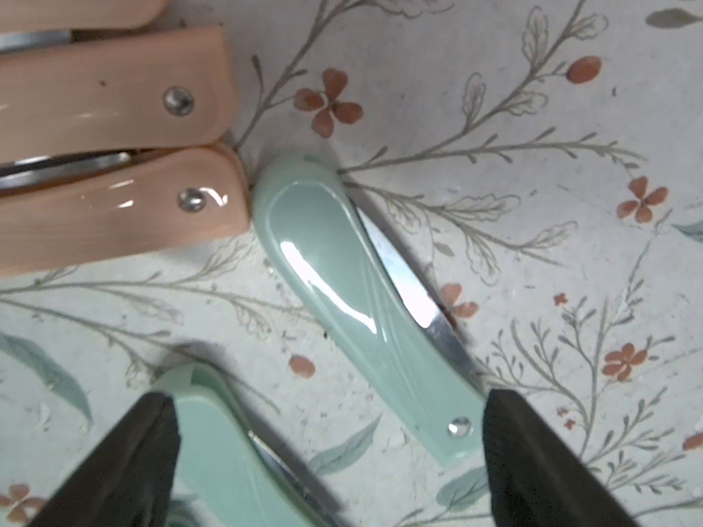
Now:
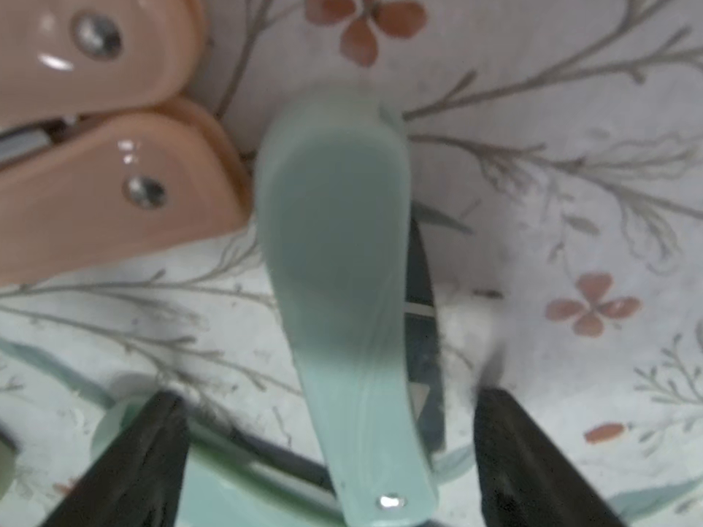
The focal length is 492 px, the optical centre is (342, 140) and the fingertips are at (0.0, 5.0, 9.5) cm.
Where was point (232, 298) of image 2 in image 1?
[207, 296]
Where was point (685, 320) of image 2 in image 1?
[504, 319]
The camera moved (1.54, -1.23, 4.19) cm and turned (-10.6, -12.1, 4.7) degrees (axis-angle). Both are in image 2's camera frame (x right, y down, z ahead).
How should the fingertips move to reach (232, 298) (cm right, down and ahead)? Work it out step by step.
Same point in image 1: (207, 296)
Lens distortion: small
Corrected for the turn = (207, 296) rotated by (10.6, 12.1, -4.7) degrees = (326, 202)
Disparity in y = 202 − 298 = -96 px
Pixels from centre = 202 − 140 = 62 px
Depth = (focal length × move down − pixels from centre × move ahead) ÷ disparity = (492 × (-1.23) − 62 × 4.19) ÷ (-96) = (-605.16 − 259.78) ÷ (-96) = -864.94 ÷ (-96) = 9.0 cm
Right of the camera ≈ -2.0 cm
Down from the camera ≈ 2.7 cm
Offset = (right, down, depth) − fingertips = (-2.0, 2.7, 9.0) − (0.0, 5.0, 9.5) = (-2.0, -2.3, -0.5) cm
Between the fingers? no
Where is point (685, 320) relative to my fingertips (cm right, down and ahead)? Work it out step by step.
Same point in image 1: (504, 319)
Lens distortion: small
Corrected for the turn = (504, 319) rotated by (10.6, 12.1, -4.7) degrees = (630, 215)
Disparity in y = 215 − 320 = -105 px
Pixels from centre = 215 − 140 = 75 px
Depth = (focal length × move down − pixels from centre × move ahead) ÷ disparity = (492 × (-1.23) − 75 × 4.19) ÷ (-105) = (-605.16 − 314.25) ÷ (-105) = -919.41 ÷ (-105) = 8.8 cm
Right of the camera ≈ 6.1 cm
Down from the camera ≈ 3.0 cm
Offset = (right, down, depth) − fingertips = (6.1, 3.0, 8.8) − (0.0, 5.0, 9.5) = (6.1, -2.0, -0.7) cm
Between the fingers? no
